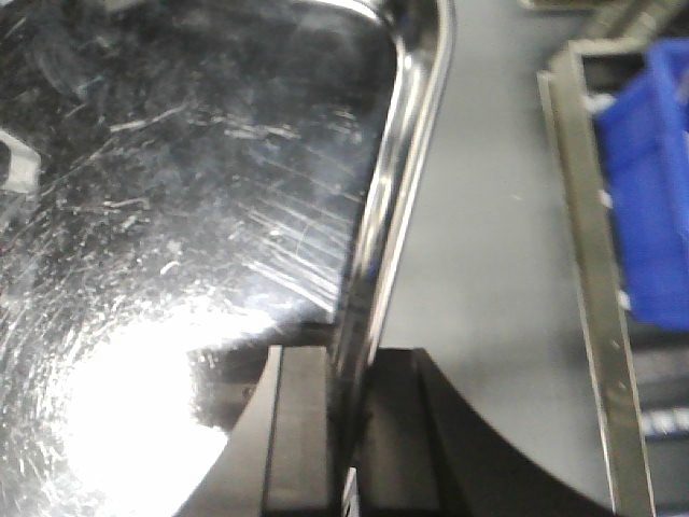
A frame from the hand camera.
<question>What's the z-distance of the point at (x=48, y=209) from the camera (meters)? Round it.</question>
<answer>0.17 meters</answer>
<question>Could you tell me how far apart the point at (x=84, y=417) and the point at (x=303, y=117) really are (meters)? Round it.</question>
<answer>0.11 meters</answer>
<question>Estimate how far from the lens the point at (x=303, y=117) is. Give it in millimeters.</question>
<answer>176 millimeters</answer>
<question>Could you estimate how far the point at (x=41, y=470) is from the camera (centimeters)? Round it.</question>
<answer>16 centimeters</answer>
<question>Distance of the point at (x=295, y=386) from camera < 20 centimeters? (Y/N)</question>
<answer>Y</answer>
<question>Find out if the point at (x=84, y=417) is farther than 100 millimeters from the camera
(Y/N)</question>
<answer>Y</answer>
